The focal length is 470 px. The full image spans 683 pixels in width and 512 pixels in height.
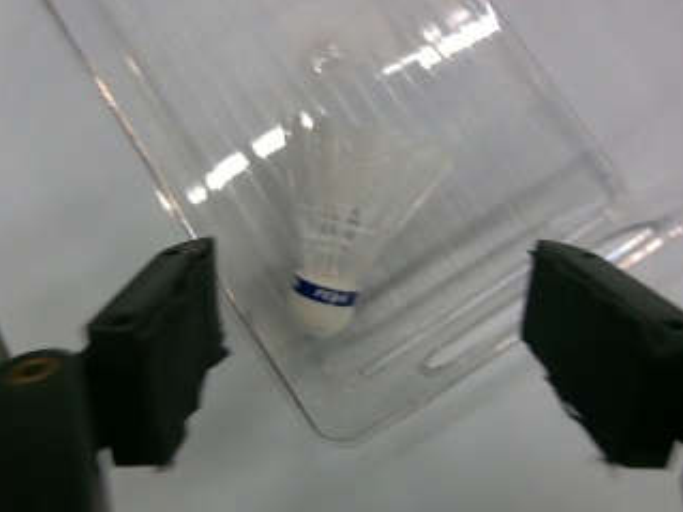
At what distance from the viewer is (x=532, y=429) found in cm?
19.6

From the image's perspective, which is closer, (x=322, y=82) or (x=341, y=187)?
(x=341, y=187)

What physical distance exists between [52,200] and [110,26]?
84mm

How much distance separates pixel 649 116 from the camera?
206 millimetres

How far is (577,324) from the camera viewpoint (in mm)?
84

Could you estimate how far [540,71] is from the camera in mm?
208

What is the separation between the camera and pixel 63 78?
21.0 cm

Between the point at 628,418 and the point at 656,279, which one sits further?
the point at 656,279

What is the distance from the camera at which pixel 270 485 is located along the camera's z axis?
0.194 metres

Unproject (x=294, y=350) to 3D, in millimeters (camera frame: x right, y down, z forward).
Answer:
(-20, 40, 199)

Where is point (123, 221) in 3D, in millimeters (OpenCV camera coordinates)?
(-98, -15, 205)

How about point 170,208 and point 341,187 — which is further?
point 170,208

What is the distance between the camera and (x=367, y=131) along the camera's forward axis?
0.672 feet

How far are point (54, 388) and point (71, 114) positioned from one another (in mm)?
189

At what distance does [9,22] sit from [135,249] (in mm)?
125

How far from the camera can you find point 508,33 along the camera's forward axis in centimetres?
20.9

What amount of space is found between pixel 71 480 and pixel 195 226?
163 millimetres

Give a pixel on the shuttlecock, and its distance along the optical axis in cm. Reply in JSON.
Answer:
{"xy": [341, 228], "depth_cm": 17.9}
